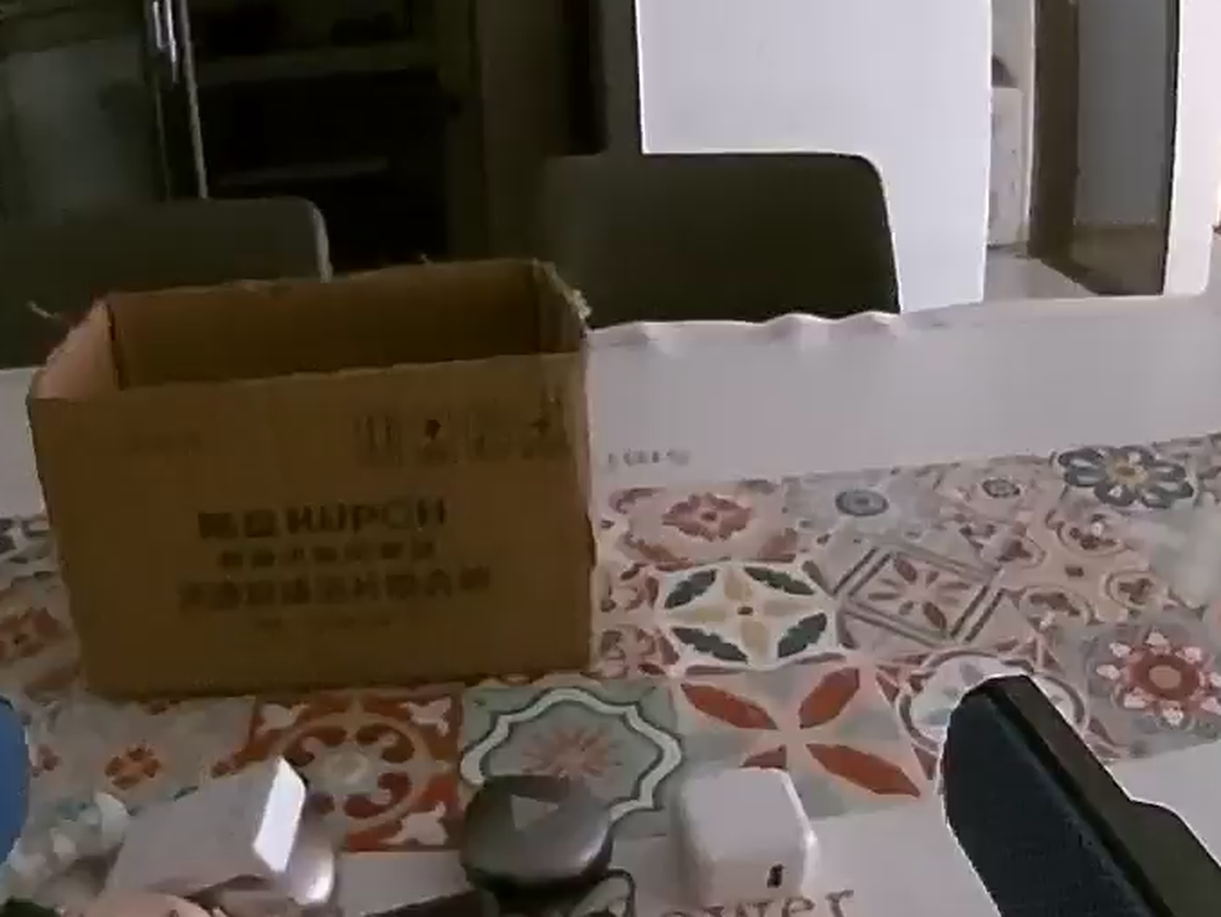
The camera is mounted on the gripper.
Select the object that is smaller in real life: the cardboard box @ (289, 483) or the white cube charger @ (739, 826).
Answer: white cube charger
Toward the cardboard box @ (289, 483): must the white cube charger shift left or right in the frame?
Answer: left
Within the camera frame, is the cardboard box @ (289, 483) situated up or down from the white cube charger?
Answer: up
